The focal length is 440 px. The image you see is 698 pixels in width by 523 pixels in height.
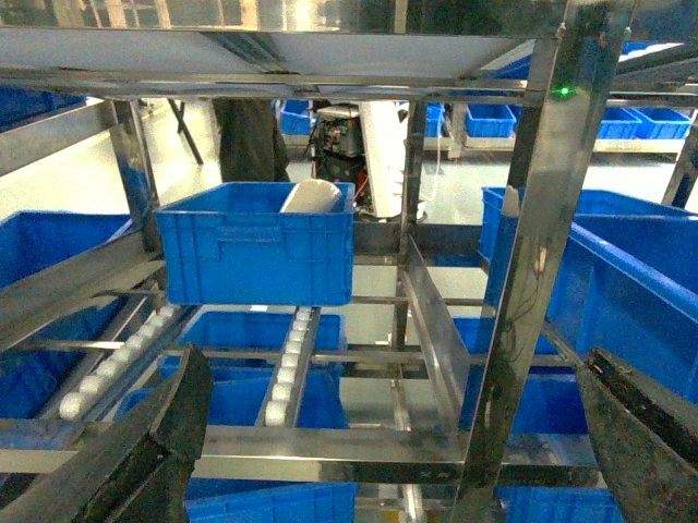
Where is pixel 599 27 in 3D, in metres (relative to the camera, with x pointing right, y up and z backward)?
(0.131, 0.133, -0.239)

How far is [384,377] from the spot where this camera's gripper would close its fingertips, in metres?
1.261

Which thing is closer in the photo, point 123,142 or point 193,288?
point 193,288

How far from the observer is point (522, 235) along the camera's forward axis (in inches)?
12.01

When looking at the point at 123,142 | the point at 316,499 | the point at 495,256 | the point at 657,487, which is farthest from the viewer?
the point at 123,142

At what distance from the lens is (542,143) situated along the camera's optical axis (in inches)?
10.74

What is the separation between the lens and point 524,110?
284 mm

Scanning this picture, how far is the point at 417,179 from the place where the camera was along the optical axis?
103.8 cm

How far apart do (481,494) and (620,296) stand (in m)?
0.270

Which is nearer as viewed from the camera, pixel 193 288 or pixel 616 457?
pixel 616 457

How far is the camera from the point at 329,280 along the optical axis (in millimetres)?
735

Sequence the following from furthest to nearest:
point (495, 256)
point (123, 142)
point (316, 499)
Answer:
point (123, 142) → point (316, 499) → point (495, 256)

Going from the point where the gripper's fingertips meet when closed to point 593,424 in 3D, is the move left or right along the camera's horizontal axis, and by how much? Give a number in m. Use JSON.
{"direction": "right", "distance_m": 0.041}

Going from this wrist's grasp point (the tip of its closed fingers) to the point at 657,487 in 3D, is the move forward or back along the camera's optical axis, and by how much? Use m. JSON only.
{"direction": "back", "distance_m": 0.026}

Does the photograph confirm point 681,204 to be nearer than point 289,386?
No

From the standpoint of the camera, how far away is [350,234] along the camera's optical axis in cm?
73.6

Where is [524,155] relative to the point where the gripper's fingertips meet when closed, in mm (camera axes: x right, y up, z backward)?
(99, 99, -188)

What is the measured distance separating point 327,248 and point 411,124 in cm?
43.3

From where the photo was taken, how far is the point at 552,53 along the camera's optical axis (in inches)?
9.81

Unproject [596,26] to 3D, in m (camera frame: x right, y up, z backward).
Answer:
(0.129, 0.134, -0.239)

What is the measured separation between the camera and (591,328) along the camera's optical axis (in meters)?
0.570

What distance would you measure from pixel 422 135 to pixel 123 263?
0.726 metres

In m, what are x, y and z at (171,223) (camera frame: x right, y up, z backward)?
(-0.294, 0.075, -0.694)

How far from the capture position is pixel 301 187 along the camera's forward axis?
98.5 cm

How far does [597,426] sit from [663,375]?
432 millimetres

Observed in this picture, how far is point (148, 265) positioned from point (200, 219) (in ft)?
1.462

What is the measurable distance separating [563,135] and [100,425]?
0.517 meters
